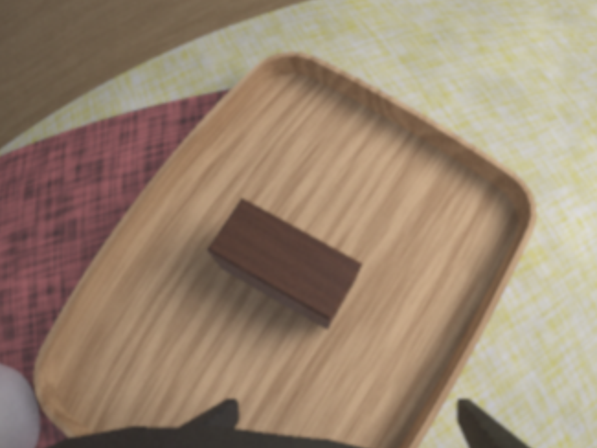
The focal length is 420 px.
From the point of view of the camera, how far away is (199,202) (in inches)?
8.66

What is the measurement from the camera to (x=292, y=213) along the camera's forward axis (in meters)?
0.216

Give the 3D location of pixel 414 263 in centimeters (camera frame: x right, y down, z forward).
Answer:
(5.7, 1.9, 20.4)

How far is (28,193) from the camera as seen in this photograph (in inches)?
9.16

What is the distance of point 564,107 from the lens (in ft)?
0.804

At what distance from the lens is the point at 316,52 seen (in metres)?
0.260

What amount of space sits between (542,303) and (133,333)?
0.708 feet

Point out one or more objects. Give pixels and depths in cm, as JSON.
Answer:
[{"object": "block", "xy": [285, 263], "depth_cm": 17.2}, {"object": "tray", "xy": [247, 344], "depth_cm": 19.3}]

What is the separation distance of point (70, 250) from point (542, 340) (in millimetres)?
265

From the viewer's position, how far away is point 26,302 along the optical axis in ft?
0.684

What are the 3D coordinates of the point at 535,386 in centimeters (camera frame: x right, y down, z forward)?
(12.2, 8.2, 18.2)

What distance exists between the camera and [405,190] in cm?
21.9

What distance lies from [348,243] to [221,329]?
0.246 ft

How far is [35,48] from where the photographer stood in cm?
51.4

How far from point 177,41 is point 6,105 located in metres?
0.298
